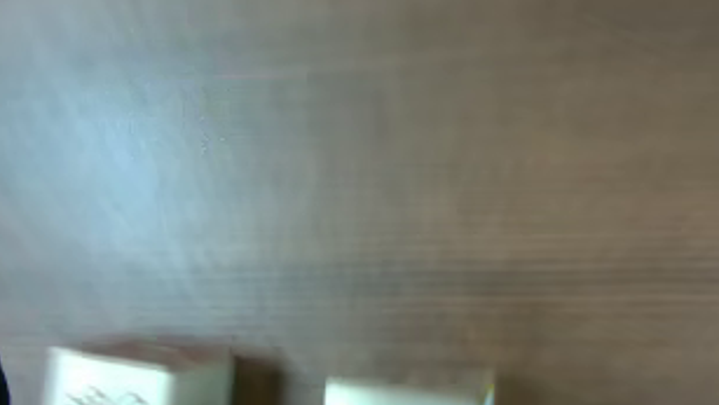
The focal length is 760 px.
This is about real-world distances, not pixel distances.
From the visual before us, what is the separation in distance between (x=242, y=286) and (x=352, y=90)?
0.192 ft

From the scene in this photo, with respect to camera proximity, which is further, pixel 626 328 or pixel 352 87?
pixel 352 87

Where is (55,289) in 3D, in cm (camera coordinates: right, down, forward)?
(-8.5, 2.4, 21.6)

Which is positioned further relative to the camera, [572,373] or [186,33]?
[186,33]

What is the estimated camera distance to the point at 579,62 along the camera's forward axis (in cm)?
18.0

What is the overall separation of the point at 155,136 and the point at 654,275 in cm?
13.3

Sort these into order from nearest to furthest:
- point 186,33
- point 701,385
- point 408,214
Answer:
point 701,385
point 408,214
point 186,33

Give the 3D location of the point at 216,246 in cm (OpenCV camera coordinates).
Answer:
(-3.7, 1.1, 20.4)

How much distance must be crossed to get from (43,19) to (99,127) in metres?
0.04

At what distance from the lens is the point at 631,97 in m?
0.18

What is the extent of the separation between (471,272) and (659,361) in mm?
46

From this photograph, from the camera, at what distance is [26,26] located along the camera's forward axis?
22.5 cm

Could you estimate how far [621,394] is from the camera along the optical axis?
17.4cm

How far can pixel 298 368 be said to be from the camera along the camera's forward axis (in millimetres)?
195

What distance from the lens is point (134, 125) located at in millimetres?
213

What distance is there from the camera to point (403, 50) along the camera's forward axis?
192 mm

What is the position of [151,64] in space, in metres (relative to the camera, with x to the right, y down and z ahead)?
(-0.059, -0.039, 0.212)

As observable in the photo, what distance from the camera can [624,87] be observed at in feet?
0.58

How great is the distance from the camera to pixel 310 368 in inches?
7.65

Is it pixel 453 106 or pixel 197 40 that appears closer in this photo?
pixel 453 106

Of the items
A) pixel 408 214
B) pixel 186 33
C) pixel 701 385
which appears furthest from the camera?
pixel 186 33

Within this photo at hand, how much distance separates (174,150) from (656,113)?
0.12m

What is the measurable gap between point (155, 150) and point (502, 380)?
10.9 cm
